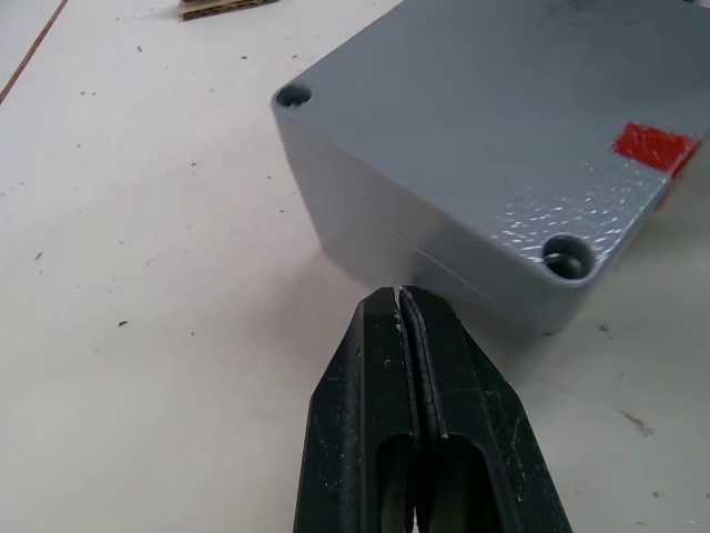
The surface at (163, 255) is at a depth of 0.136 metres.
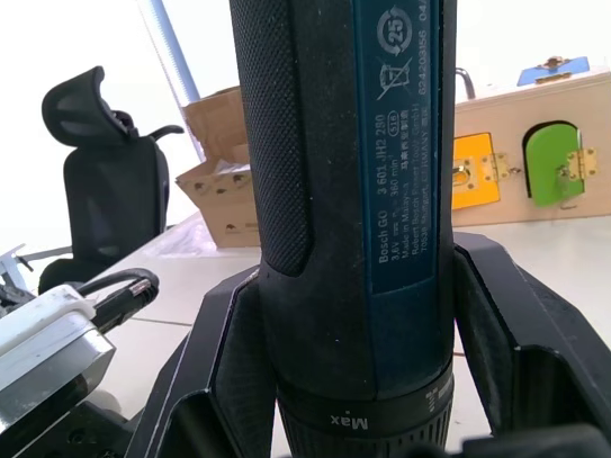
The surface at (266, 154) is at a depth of 0.070 metres.
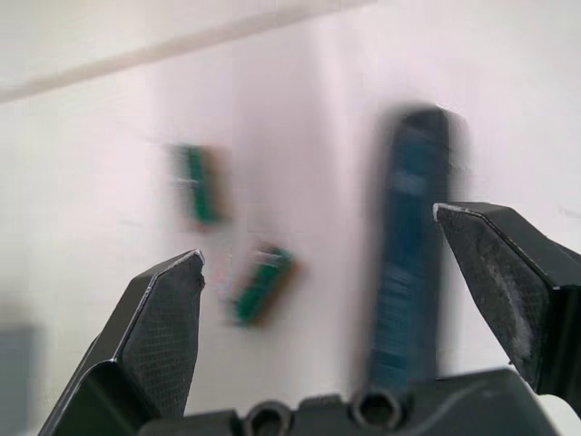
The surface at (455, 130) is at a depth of 0.177 metres.
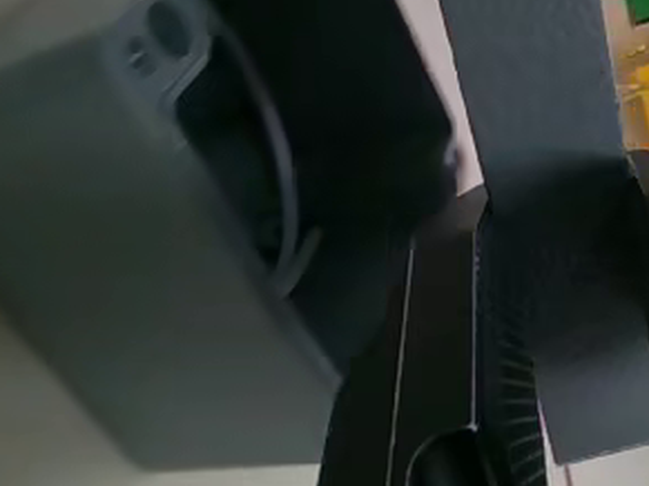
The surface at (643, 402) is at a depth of 0.099 metres.
